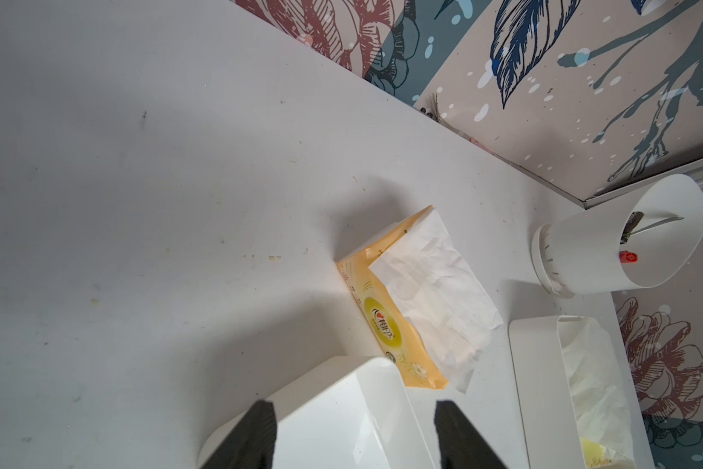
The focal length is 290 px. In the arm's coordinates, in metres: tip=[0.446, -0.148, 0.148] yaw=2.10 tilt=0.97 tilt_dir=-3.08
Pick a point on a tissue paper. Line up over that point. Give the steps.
Tissue paper: at (437, 292)
Going straight down, the gripper lands at: (251, 388)
Offset right in the image ~ 0.126 m
Offset up in the image ~ 0.067 m
Image right, in the arm's axes = (cos(yaw), sin(yaw)) = (cos(2.10), sin(2.10)) = (-0.505, 0.863)
Image up, in the arm's axes = (-sin(yaw), cos(yaw)) = (-0.863, -0.505)
Move = offset right * image right + offset up * image up = 0.126 * (-0.505, 0.863) + 0.067 * (-0.863, -0.505) = (-0.121, 0.075) m
New position = tip + move = (0.446, -0.148) + (-0.121, 0.075) = (0.325, -0.073) m
Distance to move = sqrt((-0.121)**2 + 0.075**2) = 0.142 m
Lined up before moving (within 0.02 m)? 0.142 >= 0.02, so no
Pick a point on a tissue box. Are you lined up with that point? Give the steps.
Tissue box: at (397, 336)
Going straight down, the gripper lands at: (251, 388)
Offset right in the image ~ 0.103 m
Offset up in the image ~ 0.035 m
Image right, in the arm's axes = (cos(yaw), sin(yaw)) = (cos(2.10), sin(2.10)) = (-0.505, 0.863)
Image up, in the arm's axes = (-sin(yaw), cos(yaw)) = (-0.863, -0.505)
Move = offset right * image right + offset up * image up = 0.103 * (-0.505, 0.863) + 0.035 * (-0.863, -0.505) = (-0.082, 0.071) m
New position = tip + move = (0.446, -0.148) + (-0.082, 0.071) = (0.364, -0.077) m
Distance to move = sqrt((-0.082)**2 + 0.071**2) = 0.108 m
Lined up (within 0.02 m)? 0.108 >= 0.02, so no
